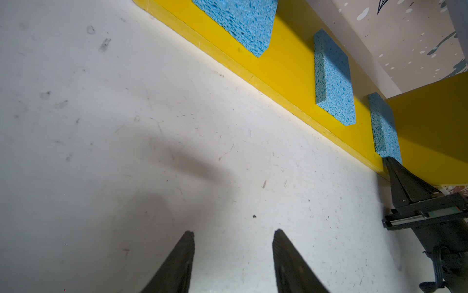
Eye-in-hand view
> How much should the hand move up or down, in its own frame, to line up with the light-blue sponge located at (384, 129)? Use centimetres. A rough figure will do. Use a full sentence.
For the arm to point straight at the light-blue sponge located at (384, 129), its up/down shift in gripper coordinates is 3 cm down.
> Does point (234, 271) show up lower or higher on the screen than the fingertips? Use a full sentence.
In the camera image, point (234, 271) appears lower than the fingertips.
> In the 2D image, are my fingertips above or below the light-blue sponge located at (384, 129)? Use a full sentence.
In the 2D image, the fingertips are below the light-blue sponge located at (384, 129).
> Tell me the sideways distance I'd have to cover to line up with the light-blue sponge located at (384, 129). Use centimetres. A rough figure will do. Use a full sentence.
Seen from the wrist camera, the light-blue sponge located at (384, 129) is offset from the fingertips by 27 cm to the right.
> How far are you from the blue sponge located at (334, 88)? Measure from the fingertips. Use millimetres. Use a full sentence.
Distance from the claw tips to the blue sponge located at (334, 88) is estimated at 221 mm.
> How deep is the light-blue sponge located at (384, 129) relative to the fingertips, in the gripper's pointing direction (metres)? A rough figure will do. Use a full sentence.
The gripper's remaining advance to be level with the light-blue sponge located at (384, 129) is 0.21 m.
